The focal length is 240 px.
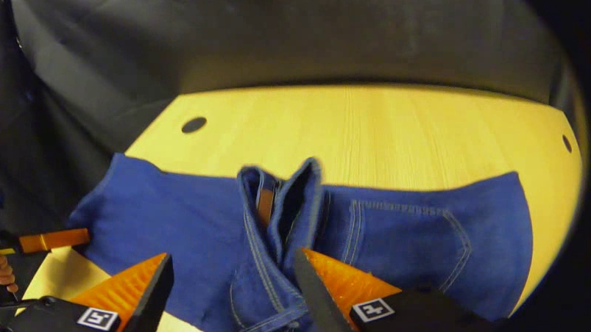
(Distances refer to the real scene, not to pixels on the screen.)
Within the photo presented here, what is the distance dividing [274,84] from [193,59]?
18.7 cm

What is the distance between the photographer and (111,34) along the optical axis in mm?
322

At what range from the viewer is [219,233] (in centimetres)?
28.2

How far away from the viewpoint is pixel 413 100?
1.309 ft

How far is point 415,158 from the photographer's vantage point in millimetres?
322

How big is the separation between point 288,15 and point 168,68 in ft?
1.022

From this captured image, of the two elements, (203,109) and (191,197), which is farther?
(203,109)

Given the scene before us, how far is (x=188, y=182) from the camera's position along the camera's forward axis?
336mm

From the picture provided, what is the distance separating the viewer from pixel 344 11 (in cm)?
30.4

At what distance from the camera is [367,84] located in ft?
1.467

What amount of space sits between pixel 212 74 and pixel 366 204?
43.1cm

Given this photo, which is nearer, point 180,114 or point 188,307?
point 188,307

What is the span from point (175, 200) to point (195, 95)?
356mm

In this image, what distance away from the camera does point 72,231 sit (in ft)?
0.782

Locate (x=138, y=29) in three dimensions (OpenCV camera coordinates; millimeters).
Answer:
(-301, -330, 326)

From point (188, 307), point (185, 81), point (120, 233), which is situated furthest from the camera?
point (185, 81)

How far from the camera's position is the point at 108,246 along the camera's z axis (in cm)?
27.3

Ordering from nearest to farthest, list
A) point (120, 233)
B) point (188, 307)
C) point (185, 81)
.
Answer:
point (188, 307) → point (120, 233) → point (185, 81)

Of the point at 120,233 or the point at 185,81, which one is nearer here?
the point at 120,233

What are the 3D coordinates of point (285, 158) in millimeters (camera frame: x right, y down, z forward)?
(-14, -13, 364)

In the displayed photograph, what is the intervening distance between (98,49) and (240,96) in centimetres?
40.5

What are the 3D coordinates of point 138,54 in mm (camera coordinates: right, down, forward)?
(-338, -294, 390)

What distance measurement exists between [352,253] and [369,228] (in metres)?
0.037
